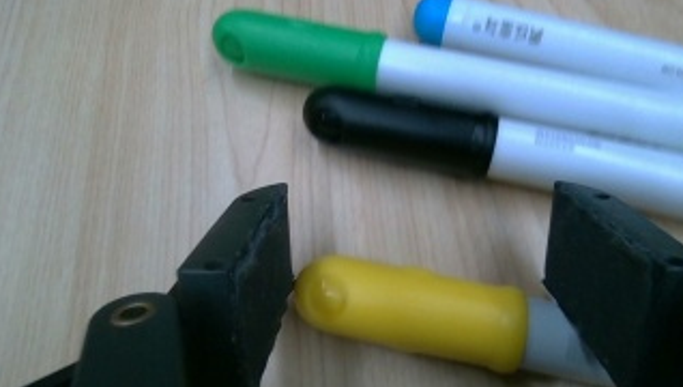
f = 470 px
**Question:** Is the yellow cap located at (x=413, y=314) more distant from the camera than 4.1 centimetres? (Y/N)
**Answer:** Y

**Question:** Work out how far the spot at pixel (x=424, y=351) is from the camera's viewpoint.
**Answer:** It's 9.7 centimetres away.

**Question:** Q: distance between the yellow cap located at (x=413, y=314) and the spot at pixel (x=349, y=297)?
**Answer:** roughly 1.4 centimetres

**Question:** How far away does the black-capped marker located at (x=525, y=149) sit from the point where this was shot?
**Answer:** Its depth is about 10.3 centimetres.

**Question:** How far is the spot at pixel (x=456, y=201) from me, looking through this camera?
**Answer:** Looks like 11.6 centimetres.

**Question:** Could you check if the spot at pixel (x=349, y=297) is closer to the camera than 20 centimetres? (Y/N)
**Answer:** Y

